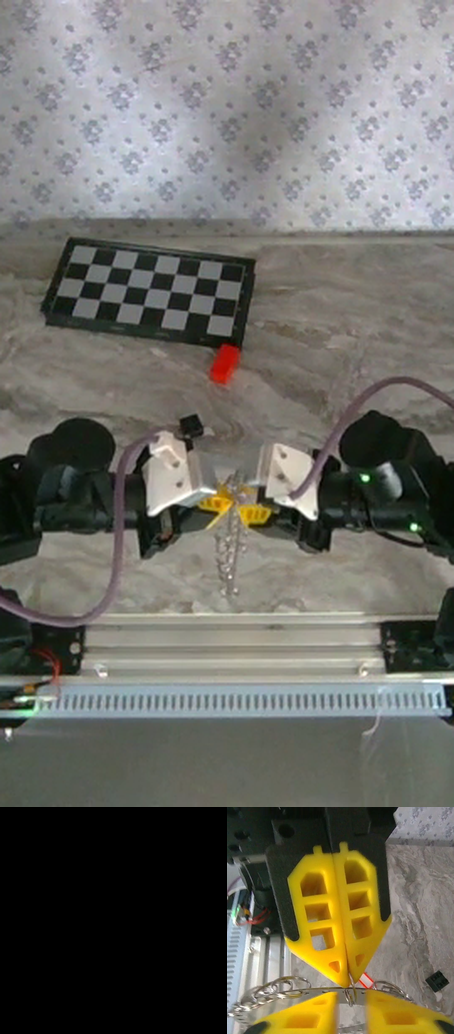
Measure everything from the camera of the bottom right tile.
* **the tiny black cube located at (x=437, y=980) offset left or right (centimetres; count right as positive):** 18
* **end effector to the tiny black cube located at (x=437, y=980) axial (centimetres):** 24
